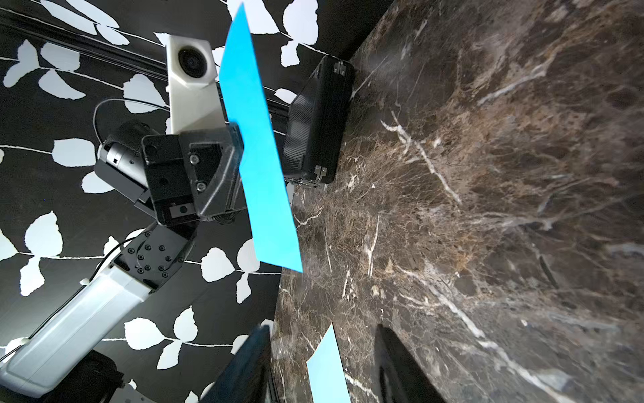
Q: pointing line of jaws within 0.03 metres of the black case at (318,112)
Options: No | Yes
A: No
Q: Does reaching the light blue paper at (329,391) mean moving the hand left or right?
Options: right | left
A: right
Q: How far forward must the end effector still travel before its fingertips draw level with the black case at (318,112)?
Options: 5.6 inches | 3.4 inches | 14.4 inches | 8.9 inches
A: 14.4 inches
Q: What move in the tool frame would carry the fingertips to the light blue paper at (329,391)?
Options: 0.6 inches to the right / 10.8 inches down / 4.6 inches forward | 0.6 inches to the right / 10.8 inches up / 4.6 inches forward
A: 0.6 inches to the right / 10.8 inches down / 4.6 inches forward
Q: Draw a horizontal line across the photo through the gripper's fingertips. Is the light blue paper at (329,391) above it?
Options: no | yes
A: no
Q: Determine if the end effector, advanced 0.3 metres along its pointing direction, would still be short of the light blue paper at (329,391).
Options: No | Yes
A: No
